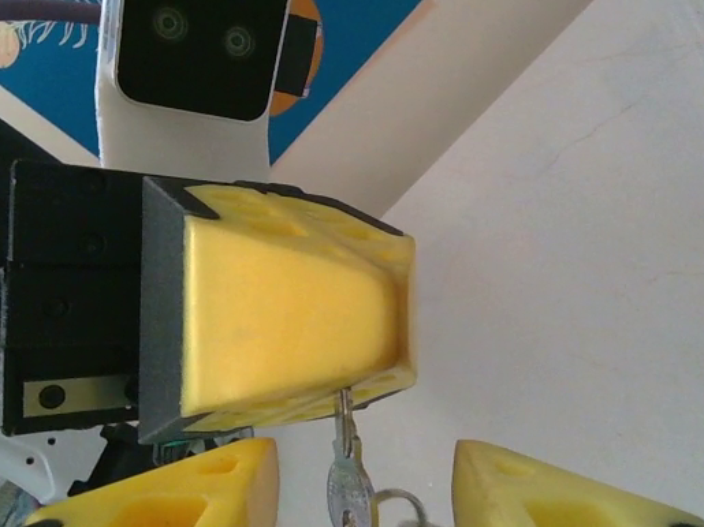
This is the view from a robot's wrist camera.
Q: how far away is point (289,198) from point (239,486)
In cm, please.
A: 7.7 cm
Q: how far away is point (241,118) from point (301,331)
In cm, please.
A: 9.6 cm
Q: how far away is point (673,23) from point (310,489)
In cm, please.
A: 52.3 cm
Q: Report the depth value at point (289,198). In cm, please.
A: 13.4 cm
